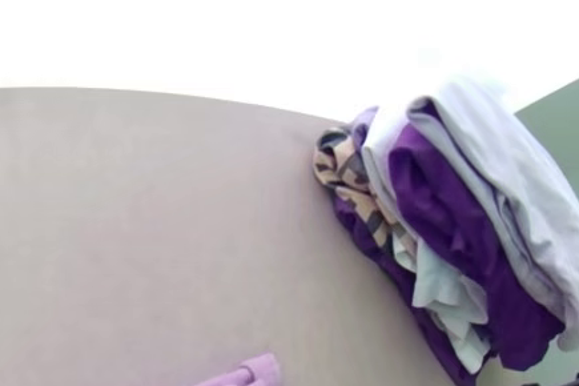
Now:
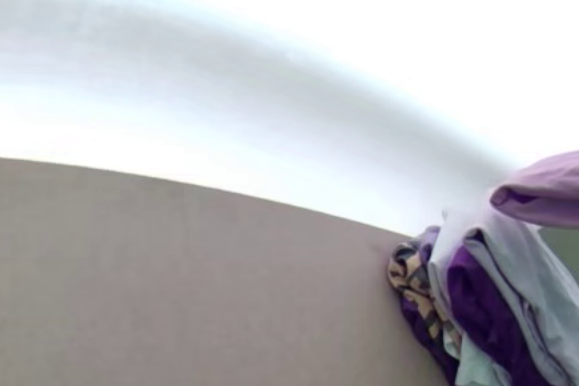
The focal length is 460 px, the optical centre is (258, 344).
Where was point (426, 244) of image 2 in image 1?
[360, 125]
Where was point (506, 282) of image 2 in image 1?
[472, 170]
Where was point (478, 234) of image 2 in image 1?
[428, 106]
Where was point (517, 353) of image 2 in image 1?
[492, 263]
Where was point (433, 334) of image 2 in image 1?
[379, 242]
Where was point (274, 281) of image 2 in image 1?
[141, 193]
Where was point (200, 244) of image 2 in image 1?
[31, 160]
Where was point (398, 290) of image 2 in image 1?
[328, 188]
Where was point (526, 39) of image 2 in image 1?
out of view
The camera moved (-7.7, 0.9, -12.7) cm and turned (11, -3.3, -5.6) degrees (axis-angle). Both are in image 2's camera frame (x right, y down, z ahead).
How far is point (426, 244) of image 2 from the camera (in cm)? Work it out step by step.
Match in image 1: (360, 125)
Lens distortion: too large to triangulate
Depth ≈ 53.5 cm
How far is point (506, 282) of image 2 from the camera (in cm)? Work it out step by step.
Match in image 1: (472, 170)
Lens distortion: too large to triangulate
Depth ≈ 46.9 cm
